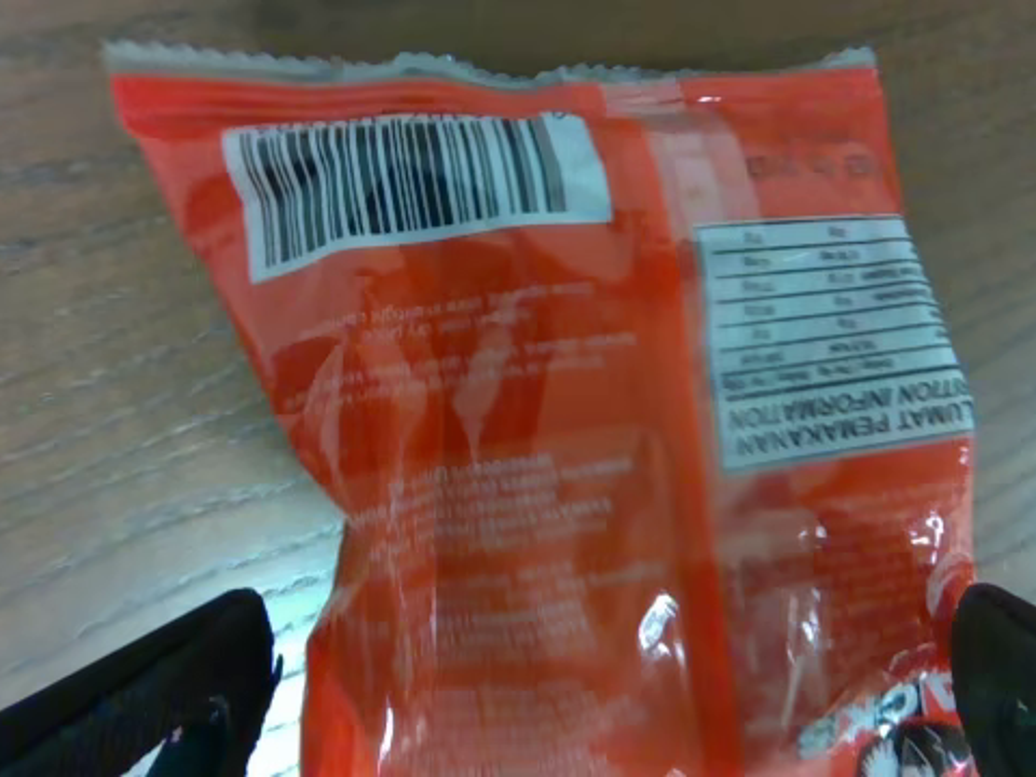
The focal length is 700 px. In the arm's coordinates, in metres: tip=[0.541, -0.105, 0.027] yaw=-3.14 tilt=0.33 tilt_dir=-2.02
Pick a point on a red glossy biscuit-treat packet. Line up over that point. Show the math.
Red glossy biscuit-treat packet: at (570, 281)
Where the gripper would land: (598, 642)
Error right in the picture ≈ -0.004 m
Error up in the picture ≈ 0.048 m
Picture right, in the arm's axes = (cos(yaw), sin(yaw)) = (cos(-3.14), sin(-3.14)) = (-1.000, -0.002)
Picture up, in the arm's axes = (-sin(yaw), cos(yaw)) = (0.002, -1.000)
Move = error right × picture right + error up × picture up = -0.004 × (-1.000, -0.002) + 0.048 × (0.002, -1.000) = (0.004, -0.048) m
Goal = tip + move = (0.541, -0.105) + (0.004, -0.048) = (0.545, -0.153) m
Length of the move = √(0.004² + (-0.048)²) = 0.048 m
Lined up before moving (within 0.02 m)? 0.048 ≥ 0.02, so no
